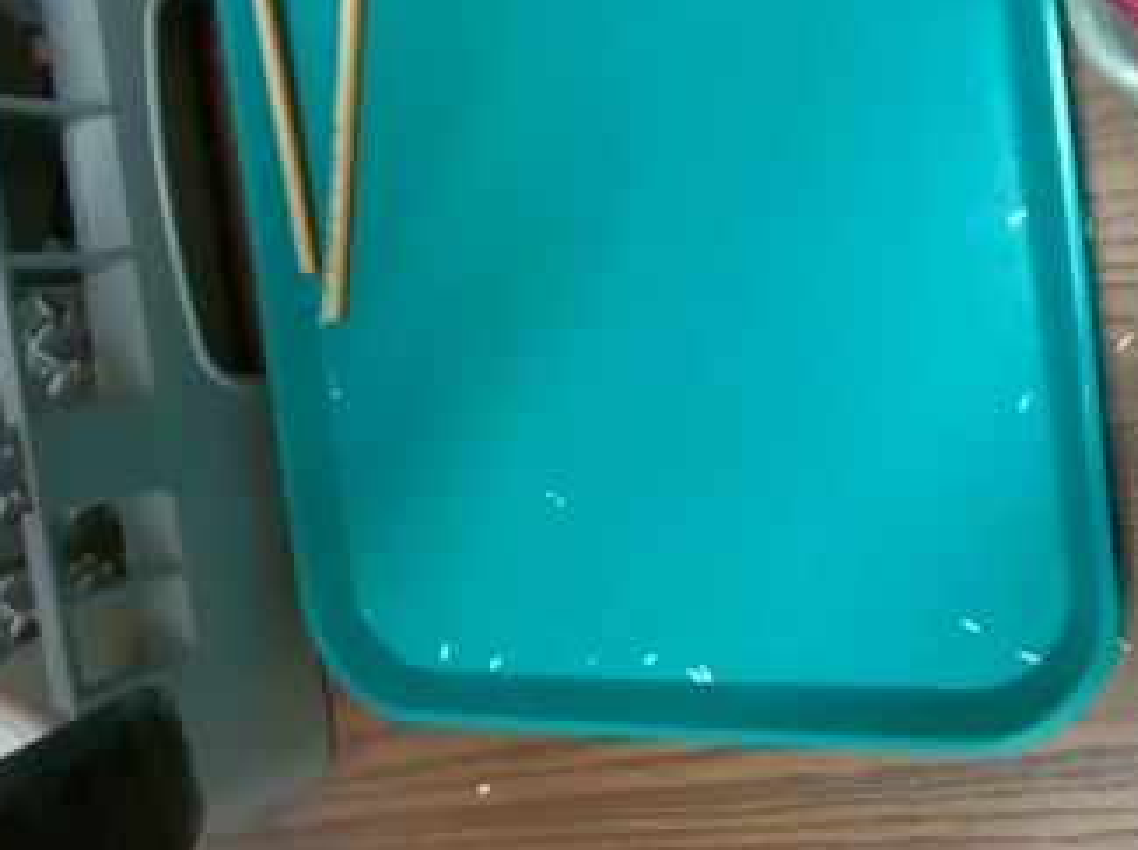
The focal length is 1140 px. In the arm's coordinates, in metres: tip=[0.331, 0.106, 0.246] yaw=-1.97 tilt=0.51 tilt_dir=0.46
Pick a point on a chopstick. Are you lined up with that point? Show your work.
Chopstick: at (302, 215)
Going straight down, the gripper lands at: (1074, 379)
Error right in the image ≈ -0.284 m
Error up in the image ≈ 0.044 m
Image right, in the arm's axes = (cos(yaw), sin(yaw)) = (cos(-1.97), sin(-1.97)) = (-0.389, -0.921)
Image up, in the arm's axes = (-sin(yaw), cos(yaw)) = (0.921, -0.389)
Move = error right × image right + error up × image up = -0.284 × (-0.389, -0.921) + 0.044 × (0.921, -0.389) = (0.151, 0.244) m
Goal = tip + move = (0.331, 0.106) + (0.151, 0.244) = (0.482, 0.350) m
Distance to move = √(0.151² + 0.244²) = 0.287 m
Lined up (within 0.02 m)? 0.287 ≥ 0.02, so no
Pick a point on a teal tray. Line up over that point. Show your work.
Teal tray: at (691, 407)
Going straight down, the gripper lands at: (1074, 379)
Error right in the image ≈ -0.123 m
Error up in the image ≈ -0.018 m
Image right, in the arm's axes = (cos(yaw), sin(yaw)) = (cos(-1.97), sin(-1.97)) = (-0.389, -0.921)
Image up, in the arm's axes = (-sin(yaw), cos(yaw)) = (0.921, -0.389)
Move = error right × image right + error up × image up = -0.123 × (-0.389, -0.921) + (-0.018) × (0.921, -0.389) = (0.031, 0.120) m
Goal = tip + move = (0.331, 0.106) + (0.031, 0.120) = (0.362, 0.226) m
Distance to move = √(0.031² + 0.120²) = 0.124 m
Already lined up (within 0.02 m)? 0.124 ≥ 0.02, so no
